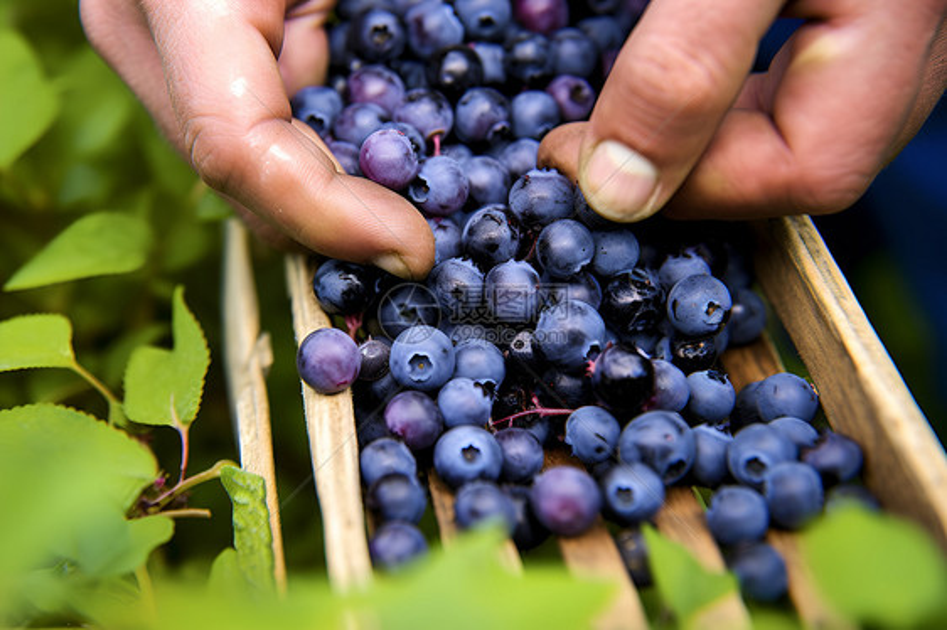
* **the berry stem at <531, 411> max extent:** 18 millimeters
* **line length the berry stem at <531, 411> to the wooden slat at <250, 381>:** 82 millimeters
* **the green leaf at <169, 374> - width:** 18 millimeters
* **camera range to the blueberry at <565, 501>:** 210 millimeters
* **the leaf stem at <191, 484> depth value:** 240 millimeters
